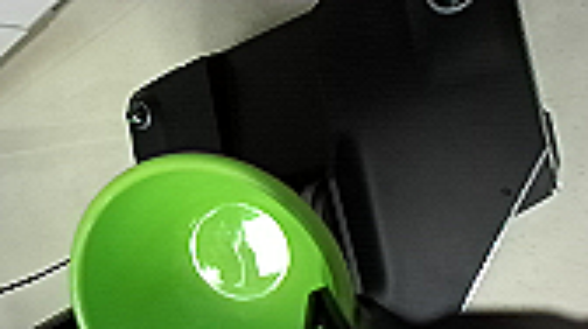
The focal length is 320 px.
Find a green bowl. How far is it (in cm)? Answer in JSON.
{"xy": [204, 250], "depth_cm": 17.5}
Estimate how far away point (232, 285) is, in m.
0.172
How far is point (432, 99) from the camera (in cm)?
36.9
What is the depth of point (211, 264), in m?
0.174
